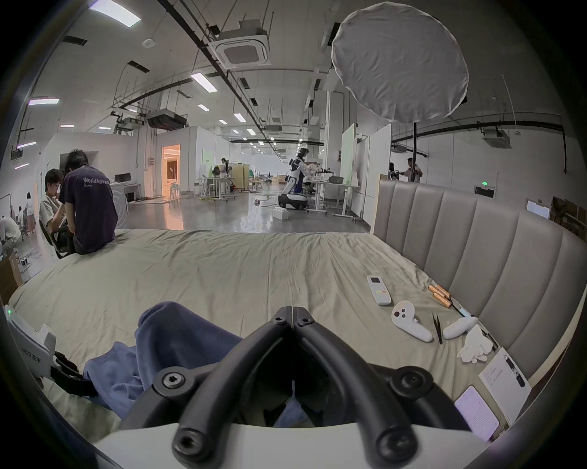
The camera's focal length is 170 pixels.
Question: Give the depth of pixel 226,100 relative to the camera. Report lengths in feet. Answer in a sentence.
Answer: Pixel 226,100 appears at a camera distance of 17 feet.

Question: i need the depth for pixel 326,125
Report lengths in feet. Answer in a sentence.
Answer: The depth of pixel 326,125 is 17 feet.

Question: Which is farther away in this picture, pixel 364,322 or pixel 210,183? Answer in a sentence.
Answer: In this photo, of pixel 364,322 and pixel 210,183, the more distant one is pixel 210,183.

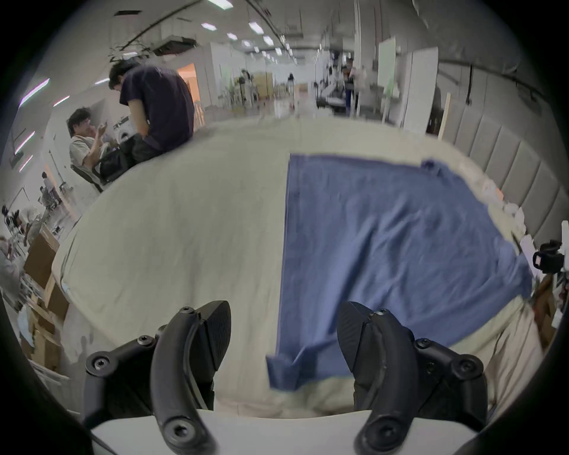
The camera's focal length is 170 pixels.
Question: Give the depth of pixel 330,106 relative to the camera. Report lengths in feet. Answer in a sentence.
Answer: Pixel 330,106 appears at a camera distance of 10 feet.

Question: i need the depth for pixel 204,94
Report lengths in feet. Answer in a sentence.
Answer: The depth of pixel 204,94 is 15 feet.

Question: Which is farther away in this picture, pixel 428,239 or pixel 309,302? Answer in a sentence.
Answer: In this photo, of pixel 428,239 and pixel 309,302, the more distant one is pixel 428,239.

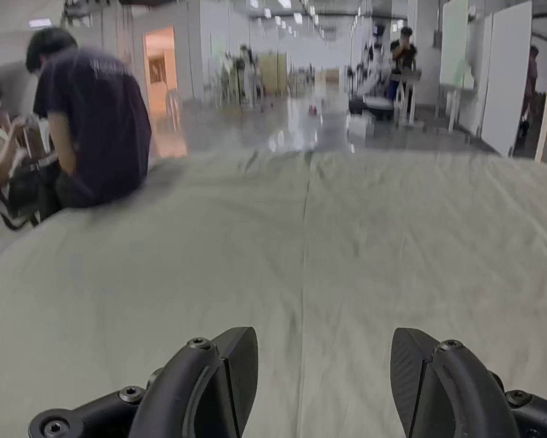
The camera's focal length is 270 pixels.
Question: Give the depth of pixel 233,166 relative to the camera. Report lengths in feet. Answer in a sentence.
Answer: Pixel 233,166 appears at a camera distance of 3 feet.

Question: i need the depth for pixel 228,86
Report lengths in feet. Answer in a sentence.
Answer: The depth of pixel 228,86 is 20 feet.

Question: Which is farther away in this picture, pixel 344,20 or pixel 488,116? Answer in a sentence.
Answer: In this photo, of pixel 344,20 and pixel 488,116, the more distant one is pixel 344,20.

